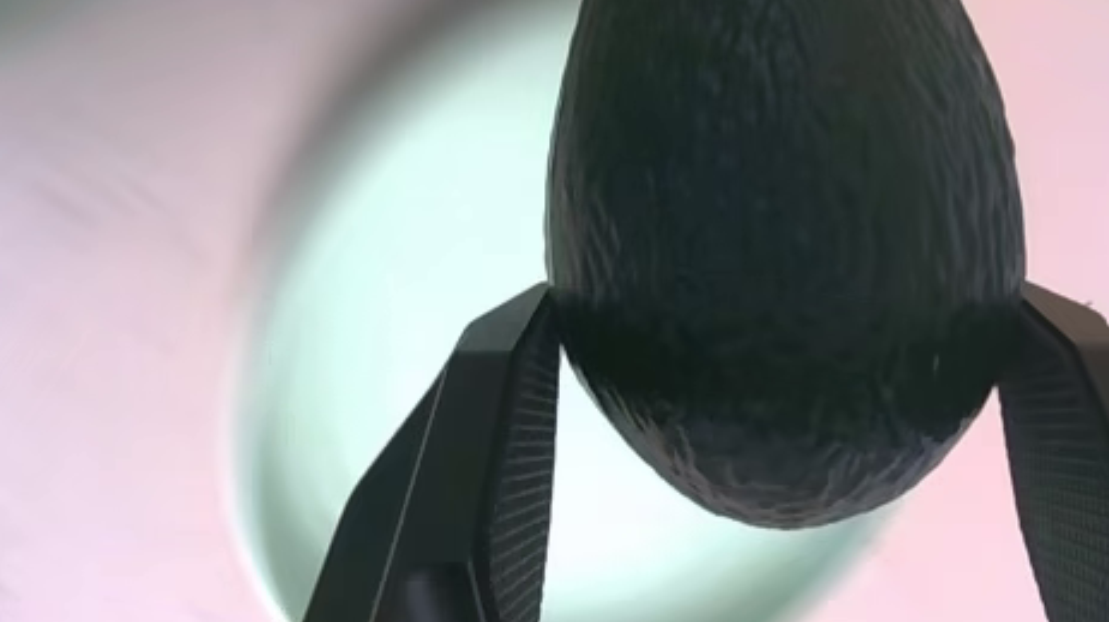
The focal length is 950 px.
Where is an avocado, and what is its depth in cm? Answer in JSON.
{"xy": [790, 253], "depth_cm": 9.4}
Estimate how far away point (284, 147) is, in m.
0.174
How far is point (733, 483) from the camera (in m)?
0.108
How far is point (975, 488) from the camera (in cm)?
31.8
